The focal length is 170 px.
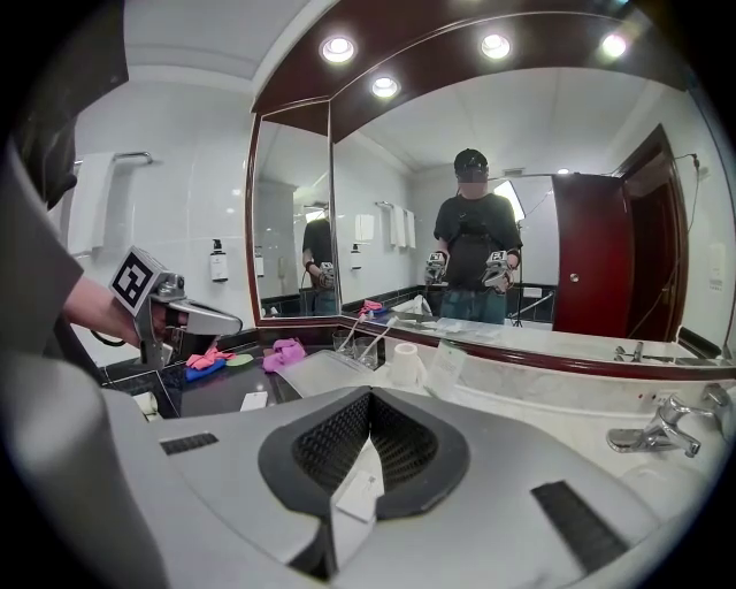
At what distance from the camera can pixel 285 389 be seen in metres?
0.44

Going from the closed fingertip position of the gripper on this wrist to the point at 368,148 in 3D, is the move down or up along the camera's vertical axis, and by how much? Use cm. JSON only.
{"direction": "up", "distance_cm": 130.4}

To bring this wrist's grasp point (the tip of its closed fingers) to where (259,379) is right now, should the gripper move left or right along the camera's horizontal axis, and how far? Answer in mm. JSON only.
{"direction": "left", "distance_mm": 356}

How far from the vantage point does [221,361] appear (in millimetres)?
523

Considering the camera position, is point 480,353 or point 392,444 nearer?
point 392,444

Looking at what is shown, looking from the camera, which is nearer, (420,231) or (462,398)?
(462,398)

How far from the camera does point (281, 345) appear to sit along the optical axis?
2.114 ft

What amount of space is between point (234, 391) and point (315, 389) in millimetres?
282

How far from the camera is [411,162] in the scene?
1475 mm

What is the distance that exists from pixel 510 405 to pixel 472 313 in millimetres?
715

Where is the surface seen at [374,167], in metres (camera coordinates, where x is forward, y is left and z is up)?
(1.272, -0.034, 1.112)

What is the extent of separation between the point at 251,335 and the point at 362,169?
136.3cm

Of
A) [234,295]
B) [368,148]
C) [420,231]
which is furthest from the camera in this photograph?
[420,231]

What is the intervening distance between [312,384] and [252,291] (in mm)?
524

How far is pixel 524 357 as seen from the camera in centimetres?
29.9

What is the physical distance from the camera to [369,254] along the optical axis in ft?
4.23

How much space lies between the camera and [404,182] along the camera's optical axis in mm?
1630

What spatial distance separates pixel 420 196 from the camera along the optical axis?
5.572 feet

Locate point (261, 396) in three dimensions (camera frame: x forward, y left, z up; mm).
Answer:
(386, 293, -266)

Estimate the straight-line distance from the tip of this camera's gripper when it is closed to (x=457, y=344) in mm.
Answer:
374

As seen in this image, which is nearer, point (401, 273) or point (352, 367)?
point (352, 367)

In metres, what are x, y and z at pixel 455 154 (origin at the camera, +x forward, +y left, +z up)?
(1.241, -0.795, 1.331)

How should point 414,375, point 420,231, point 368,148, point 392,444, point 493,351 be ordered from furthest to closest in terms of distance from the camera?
point 420,231
point 368,148
point 414,375
point 493,351
point 392,444

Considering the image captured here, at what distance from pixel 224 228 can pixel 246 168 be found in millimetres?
304

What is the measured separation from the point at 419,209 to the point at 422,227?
0.20m

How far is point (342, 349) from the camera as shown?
24.16 inches

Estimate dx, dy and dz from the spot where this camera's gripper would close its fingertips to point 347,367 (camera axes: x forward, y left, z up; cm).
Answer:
(36.1, 5.6, -14.4)
